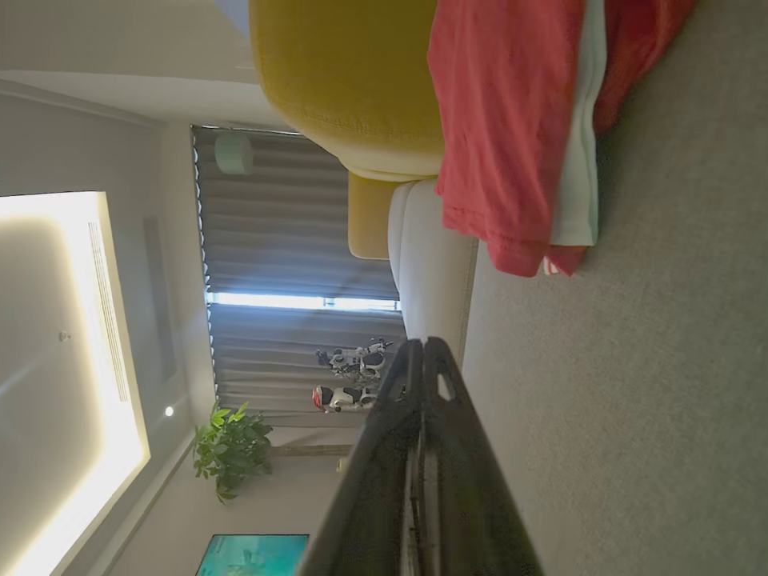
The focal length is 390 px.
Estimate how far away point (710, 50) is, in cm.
13.5
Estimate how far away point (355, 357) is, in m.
3.754
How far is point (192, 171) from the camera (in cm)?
346.8
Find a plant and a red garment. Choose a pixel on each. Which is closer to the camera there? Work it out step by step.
Plant: at (232, 442), depth ≈ 339.9 cm
Red garment: at (502, 54), depth ≈ 17.2 cm
Depths: 17.2 < 339.9
Answer: red garment
